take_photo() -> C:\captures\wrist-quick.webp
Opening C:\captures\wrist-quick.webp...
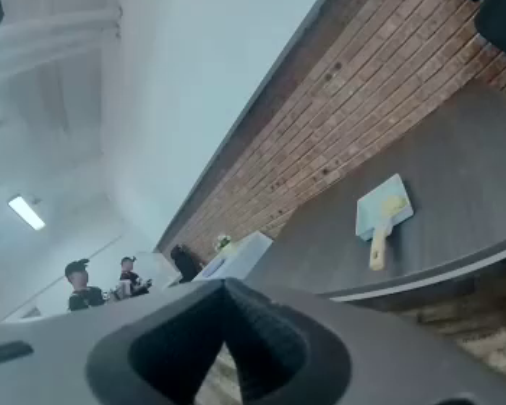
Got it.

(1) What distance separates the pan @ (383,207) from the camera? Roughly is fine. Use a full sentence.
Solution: The pan @ (383,207) appears at a camera distance of 606 millimeters.
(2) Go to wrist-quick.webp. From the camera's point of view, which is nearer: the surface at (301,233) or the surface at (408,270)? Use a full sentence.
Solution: When the surface at (301,233) and the surface at (408,270) are compared by distance to the camera, the closer is the surface at (408,270).
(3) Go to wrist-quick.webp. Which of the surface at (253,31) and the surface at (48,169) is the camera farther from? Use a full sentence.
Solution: Comparing how far the surface at (253,31) and the surface at (48,169) are from the camera, the farther is the surface at (48,169).
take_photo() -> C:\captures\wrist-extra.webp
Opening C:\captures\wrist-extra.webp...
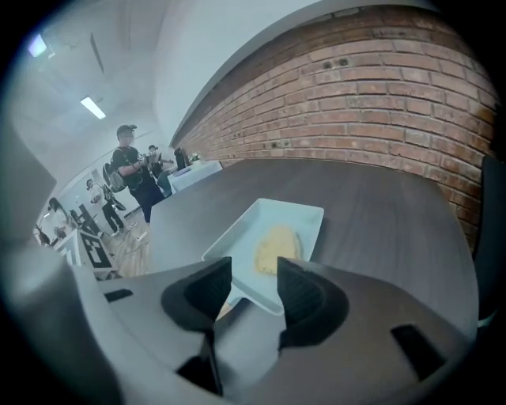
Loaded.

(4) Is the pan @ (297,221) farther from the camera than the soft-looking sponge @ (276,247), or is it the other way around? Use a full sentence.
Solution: Checking the pan @ (297,221) against the soft-looking sponge @ (276,247), the farther from the camera turns out to be the pan.
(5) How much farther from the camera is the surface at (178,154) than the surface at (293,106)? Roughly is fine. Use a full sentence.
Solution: Compared with the surface at (293,106), the surface at (178,154) is farther from the lens by 2038 millimeters.
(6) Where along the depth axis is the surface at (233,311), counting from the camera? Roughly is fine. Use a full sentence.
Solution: The surface at (233,311) is at a depth of 139 millimeters.
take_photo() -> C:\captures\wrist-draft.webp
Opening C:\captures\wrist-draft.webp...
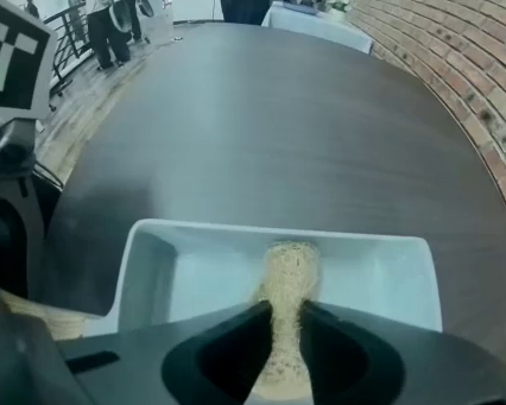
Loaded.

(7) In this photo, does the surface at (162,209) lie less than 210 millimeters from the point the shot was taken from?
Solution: Yes
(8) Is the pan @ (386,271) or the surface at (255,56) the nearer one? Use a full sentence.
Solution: Of the pan @ (386,271) and the surface at (255,56), the lower depth value goes to the pan @ (386,271).
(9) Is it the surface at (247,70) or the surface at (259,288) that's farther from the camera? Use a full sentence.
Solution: From the camera's viewpoint, the farther of the surface at (247,70) and the surface at (259,288) is the surface at (247,70).
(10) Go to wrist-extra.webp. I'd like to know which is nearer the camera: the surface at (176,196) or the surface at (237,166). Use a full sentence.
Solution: Weighing the surface at (176,196) against the surface at (237,166) for camera distance, the nearer is the surface at (176,196).
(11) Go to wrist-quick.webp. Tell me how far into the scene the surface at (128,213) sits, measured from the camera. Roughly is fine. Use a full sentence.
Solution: Seen from the camera, the surface at (128,213) lies at a depth of 3765 millimeters.
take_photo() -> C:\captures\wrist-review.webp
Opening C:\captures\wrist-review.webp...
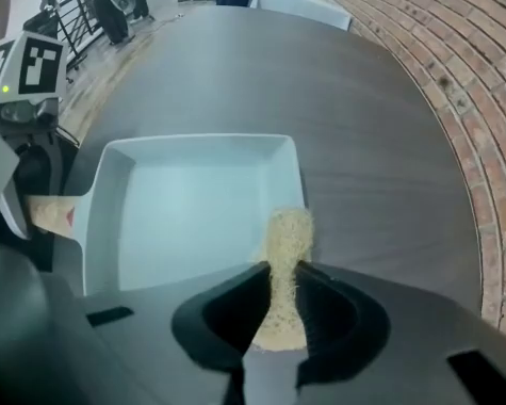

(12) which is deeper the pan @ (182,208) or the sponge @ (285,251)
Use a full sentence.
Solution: Ranking the pan @ (182,208) and the sponge @ (285,251) by depth, the farther comes out as the pan.
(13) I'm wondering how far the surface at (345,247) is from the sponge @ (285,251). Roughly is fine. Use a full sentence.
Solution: The real-world distance between the sponge @ (285,251) and the surface at (345,247) is approximately 96 millimeters.
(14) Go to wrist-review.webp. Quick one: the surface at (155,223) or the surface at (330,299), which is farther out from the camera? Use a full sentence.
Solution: Measured from the camera, the farther of the surface at (330,299) and the surface at (155,223) is the surface at (155,223).
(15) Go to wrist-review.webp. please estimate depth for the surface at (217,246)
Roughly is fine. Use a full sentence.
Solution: The camera sees the surface at (217,246) at a depth of 151 millimeters.
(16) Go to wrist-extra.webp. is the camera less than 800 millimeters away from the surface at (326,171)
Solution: Yes
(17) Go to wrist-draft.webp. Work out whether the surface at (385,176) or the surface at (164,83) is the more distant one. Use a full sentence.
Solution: Comparing the surface at (385,176) with the surface at (164,83), the object at greater depth is the surface at (164,83).
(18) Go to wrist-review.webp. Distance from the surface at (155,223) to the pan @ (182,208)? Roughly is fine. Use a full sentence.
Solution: The pan @ (182,208) and the surface at (155,223) sit about 32 millimeters from each other.
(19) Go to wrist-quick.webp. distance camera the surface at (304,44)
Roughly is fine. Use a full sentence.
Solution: The surface at (304,44) sits 897 millimeters from the camera.
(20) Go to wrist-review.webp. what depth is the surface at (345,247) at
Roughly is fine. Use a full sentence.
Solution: The camera depth at the surface at (345,247) is 159 millimeters.
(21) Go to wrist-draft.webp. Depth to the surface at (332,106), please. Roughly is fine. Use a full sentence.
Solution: The distance from the camera to the surface at (332,106) is 225 millimeters.
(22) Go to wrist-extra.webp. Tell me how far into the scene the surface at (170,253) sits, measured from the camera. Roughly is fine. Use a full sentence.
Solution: The camera sees the surface at (170,253) at a depth of 261 millimeters.
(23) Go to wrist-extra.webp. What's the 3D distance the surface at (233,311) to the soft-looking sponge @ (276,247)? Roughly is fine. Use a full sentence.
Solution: Measured point to point, the surface at (233,311) and the soft-looking sponge @ (276,247) are 124 millimeters apart.
